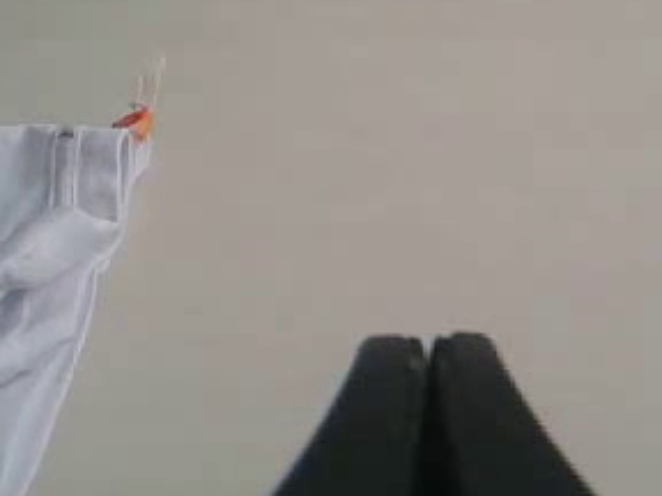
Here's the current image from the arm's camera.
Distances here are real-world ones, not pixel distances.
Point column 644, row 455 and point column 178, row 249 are 18 cm apart.
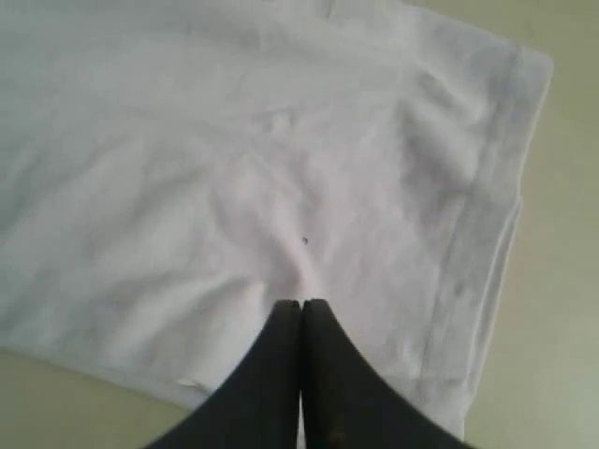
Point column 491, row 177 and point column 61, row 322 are 22 cm apart.
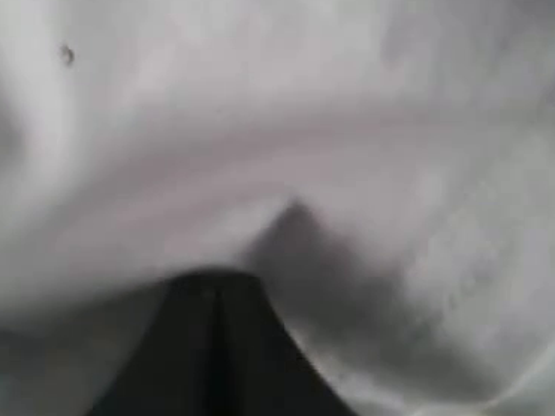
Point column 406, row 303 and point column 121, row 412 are 5 cm apart.
